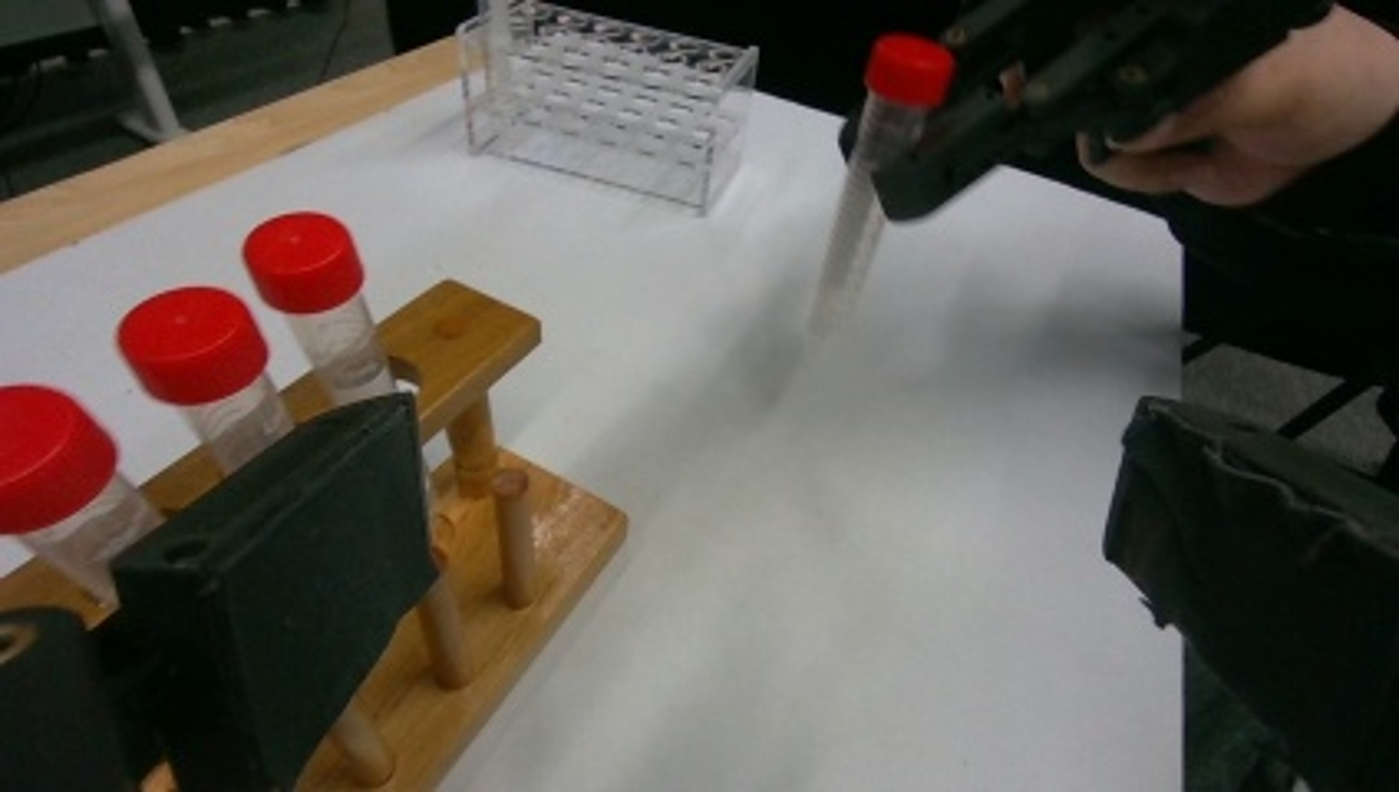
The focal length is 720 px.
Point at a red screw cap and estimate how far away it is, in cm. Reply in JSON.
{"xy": [54, 443], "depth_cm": 10.4}
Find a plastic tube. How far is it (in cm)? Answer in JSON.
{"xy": [912, 61], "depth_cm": 18.4}
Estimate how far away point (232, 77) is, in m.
1.825
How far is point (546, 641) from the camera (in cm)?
22.4
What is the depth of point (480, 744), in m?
0.204
